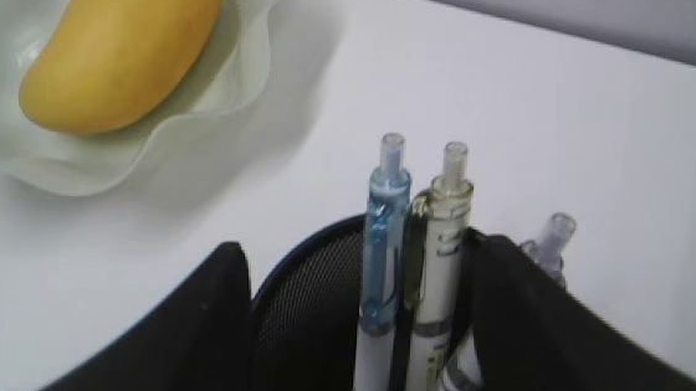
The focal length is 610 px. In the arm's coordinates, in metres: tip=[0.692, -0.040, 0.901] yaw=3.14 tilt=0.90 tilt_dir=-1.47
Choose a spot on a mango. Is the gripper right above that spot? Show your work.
Mango: pixel (121, 37)
Where the gripper would land: (386, 339)
Gap right in the picture ~ -0.120 m
Gap up in the picture ~ 0.145 m
Picture right, in the arm's axes = (cos(yaw), sin(yaw)) = (cos(3.14), sin(3.14)) = (-1.000, 0.002)
Picture up, in the arm's axes = (-sin(yaw), cos(yaw)) = (-0.002, -1.000)
Move = gap right * picture right + gap up * picture up = -0.120 * (-1.000, 0.002) + 0.145 * (-0.002, -1.000) = (0.120, -0.145) m
Target = tip + move = (0.692, -0.040) + (0.120, -0.145) = (0.812, -0.185) m
Distance to move = sqrt(0.120**2 + (-0.145)**2) = 0.188 m
Lined up (within 0.02 m)? 0.188 >= 0.02, so no
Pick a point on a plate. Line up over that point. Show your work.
Plate: pixel (261, 1)
Where the gripper would land: (386, 339)
Gap right in the picture ~ -0.062 m
Gap up in the picture ~ 0.177 m
Picture right, in the arm's axes = (cos(yaw), sin(yaw)) = (cos(3.14), sin(3.14)) = (-1.000, 0.002)
Picture up, in the arm's axes = (-sin(yaw), cos(yaw)) = (-0.002, -1.000)
Move = gap right * picture right + gap up * picture up = -0.062 * (-1.000, 0.002) + 0.177 * (-0.002, -1.000) = (0.062, -0.177) m
Target = tip + move = (0.692, -0.040) + (0.062, -0.177) = (0.754, -0.217) m
Distance to move = sqrt(0.062**2 + (-0.177)**2) = 0.188 m
Lined up already (within 0.02 m)? 0.188 >= 0.02, so no
